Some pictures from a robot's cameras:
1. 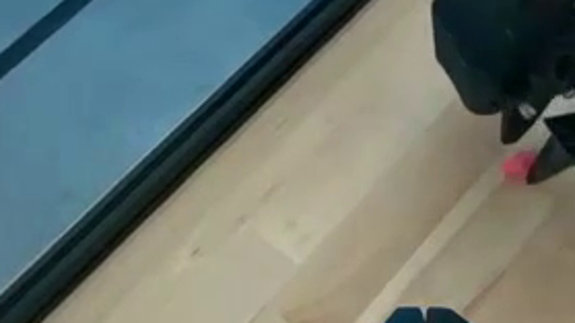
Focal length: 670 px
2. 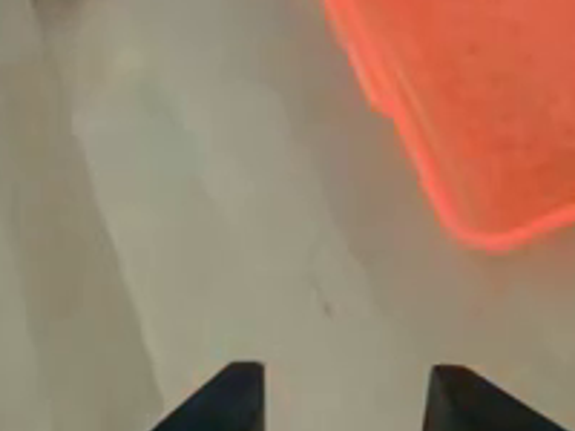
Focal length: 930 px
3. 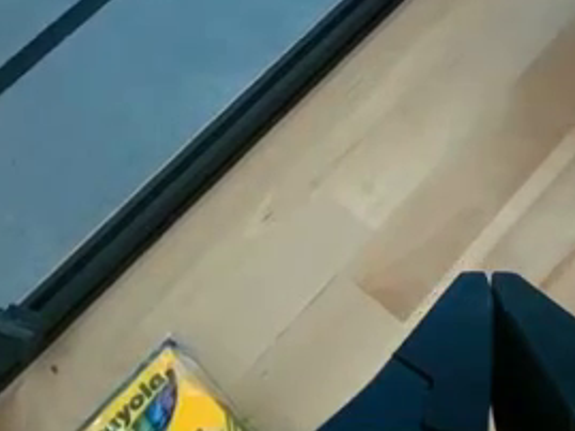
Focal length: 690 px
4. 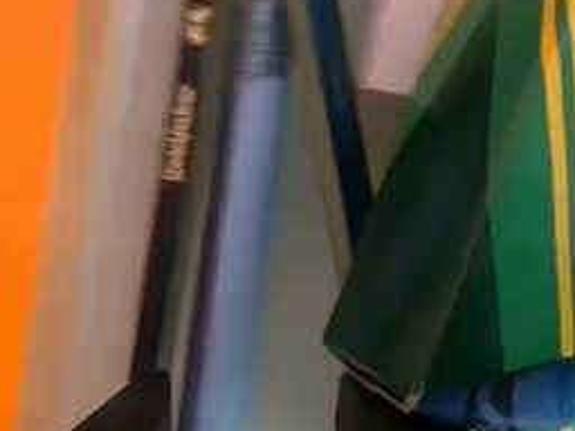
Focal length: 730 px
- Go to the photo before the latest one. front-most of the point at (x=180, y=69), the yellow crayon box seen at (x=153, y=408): the yellow crayon box seen at (x=153, y=408)
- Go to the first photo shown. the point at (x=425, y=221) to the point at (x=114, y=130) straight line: 125.9 cm
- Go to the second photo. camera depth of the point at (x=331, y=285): 36.5 cm
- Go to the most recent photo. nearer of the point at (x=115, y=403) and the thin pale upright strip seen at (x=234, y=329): the point at (x=115, y=403)
